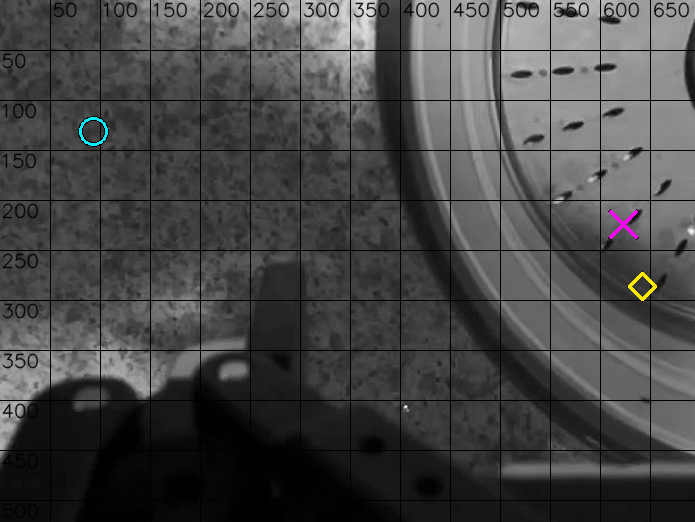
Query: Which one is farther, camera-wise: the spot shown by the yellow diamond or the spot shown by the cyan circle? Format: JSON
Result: {"answer": "spot shown by the cyan circle"}
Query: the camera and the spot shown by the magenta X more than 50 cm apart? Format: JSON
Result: {"answer": false}
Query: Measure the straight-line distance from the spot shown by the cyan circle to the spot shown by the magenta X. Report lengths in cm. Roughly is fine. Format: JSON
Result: {"answer_cm": 22}
